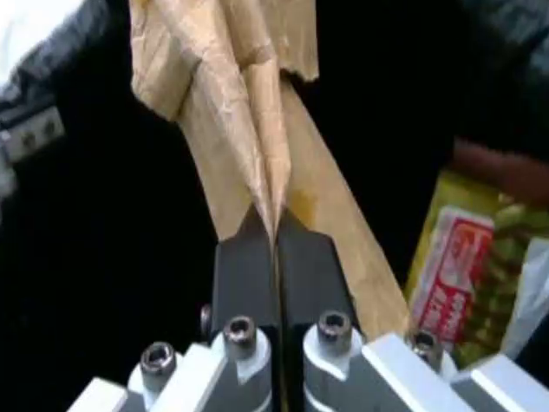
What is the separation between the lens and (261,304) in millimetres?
96

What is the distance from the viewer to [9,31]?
43.3 cm

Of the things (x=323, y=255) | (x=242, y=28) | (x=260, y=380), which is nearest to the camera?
(x=260, y=380)

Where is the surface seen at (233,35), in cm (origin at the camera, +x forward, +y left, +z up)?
(13.6, 1.3, 4.1)

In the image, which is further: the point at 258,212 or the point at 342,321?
the point at 258,212

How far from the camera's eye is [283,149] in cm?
12.6

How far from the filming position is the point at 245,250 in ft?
0.365

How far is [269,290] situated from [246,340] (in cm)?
1.6

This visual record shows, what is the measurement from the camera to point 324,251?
110 mm

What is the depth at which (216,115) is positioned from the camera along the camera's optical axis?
12.6 cm

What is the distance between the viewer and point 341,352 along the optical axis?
87mm

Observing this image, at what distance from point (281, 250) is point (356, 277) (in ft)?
0.133

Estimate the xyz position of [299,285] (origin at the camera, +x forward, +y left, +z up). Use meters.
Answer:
(0.101, -0.005, -0.014)

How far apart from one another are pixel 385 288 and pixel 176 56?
0.090 meters

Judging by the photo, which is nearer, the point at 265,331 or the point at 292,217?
the point at 265,331

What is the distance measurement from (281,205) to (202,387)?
5.5 centimetres

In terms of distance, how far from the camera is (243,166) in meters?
0.121
